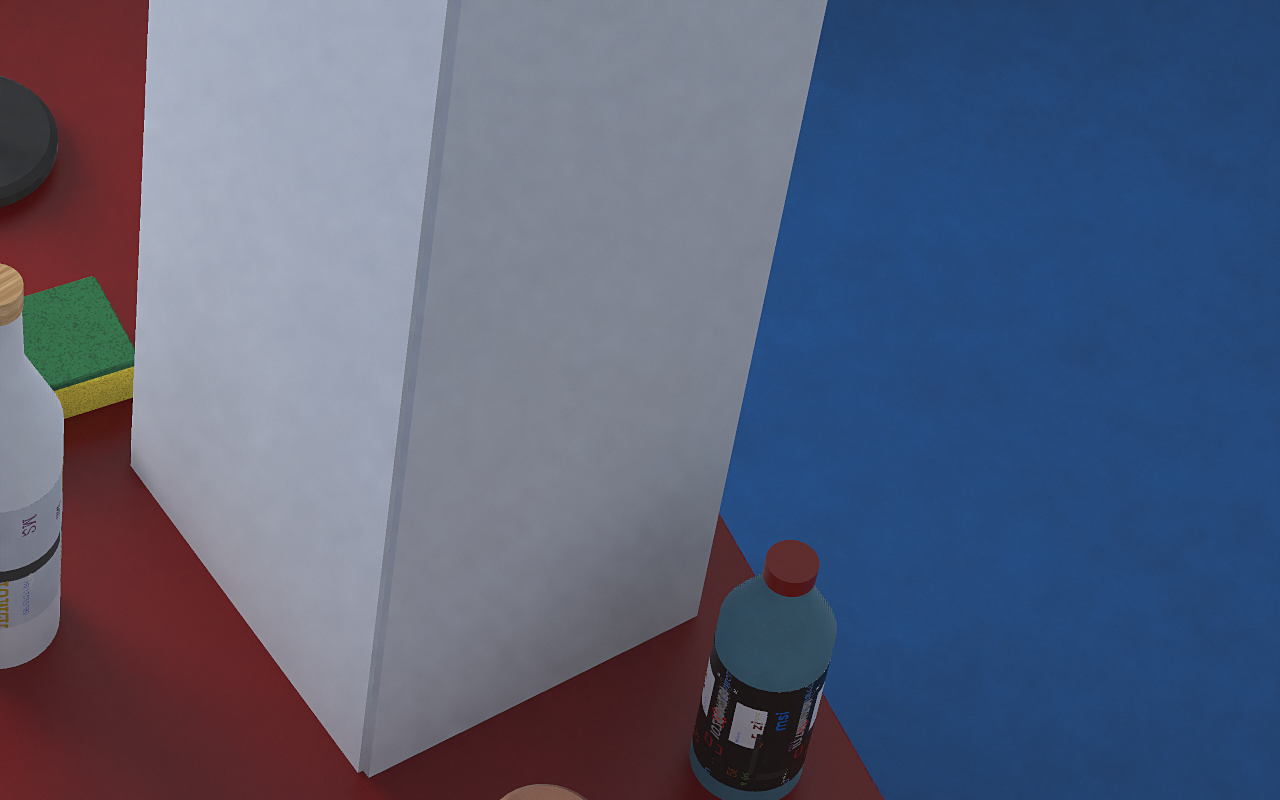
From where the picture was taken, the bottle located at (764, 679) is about 2.45 meters away.
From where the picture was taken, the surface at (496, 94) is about 2.10 meters away.
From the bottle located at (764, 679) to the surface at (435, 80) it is 0.51 meters.
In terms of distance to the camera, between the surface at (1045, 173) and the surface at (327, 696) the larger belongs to the surface at (1045, 173).
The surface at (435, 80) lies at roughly 2.08 meters from the camera.
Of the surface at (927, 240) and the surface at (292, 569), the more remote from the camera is the surface at (927, 240).
